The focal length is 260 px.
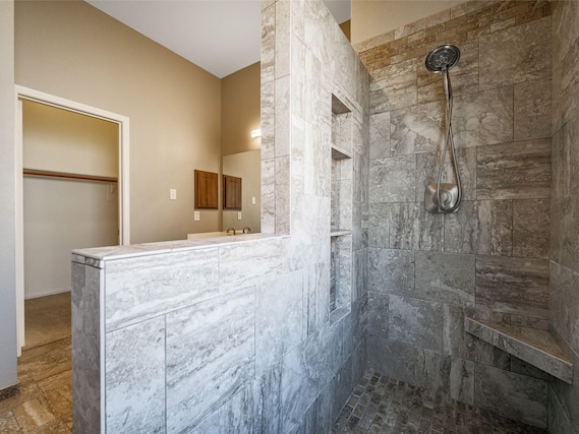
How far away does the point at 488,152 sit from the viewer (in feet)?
5.30

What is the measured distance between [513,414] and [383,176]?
1.57 m

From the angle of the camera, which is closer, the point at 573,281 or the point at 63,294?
the point at 573,281

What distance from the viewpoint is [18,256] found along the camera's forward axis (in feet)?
6.26

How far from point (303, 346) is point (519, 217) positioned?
54.9 inches

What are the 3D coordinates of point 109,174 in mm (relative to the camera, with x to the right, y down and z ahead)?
(-2603, -616, 3660)

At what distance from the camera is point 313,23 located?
1.25m

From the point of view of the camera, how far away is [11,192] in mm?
1490

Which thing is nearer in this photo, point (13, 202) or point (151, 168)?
point (13, 202)

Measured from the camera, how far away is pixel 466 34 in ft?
5.53

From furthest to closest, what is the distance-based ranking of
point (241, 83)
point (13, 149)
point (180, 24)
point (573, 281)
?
point (241, 83) > point (180, 24) > point (13, 149) > point (573, 281)

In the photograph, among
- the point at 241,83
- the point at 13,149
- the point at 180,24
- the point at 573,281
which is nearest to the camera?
the point at 573,281

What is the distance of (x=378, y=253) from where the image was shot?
6.40 ft

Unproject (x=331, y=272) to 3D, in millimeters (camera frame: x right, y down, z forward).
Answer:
(259, 355, 1691)

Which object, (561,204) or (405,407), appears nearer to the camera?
(561,204)

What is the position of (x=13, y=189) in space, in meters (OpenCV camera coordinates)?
(-1.66, -0.17, 1.50)

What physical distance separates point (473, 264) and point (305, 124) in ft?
4.40

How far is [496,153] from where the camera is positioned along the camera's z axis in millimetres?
1601

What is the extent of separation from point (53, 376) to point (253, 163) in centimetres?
251

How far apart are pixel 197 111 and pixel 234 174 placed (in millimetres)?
866

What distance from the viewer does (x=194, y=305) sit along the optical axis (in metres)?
0.74

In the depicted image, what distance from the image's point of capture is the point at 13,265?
4.94 ft

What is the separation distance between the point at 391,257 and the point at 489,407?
99 cm
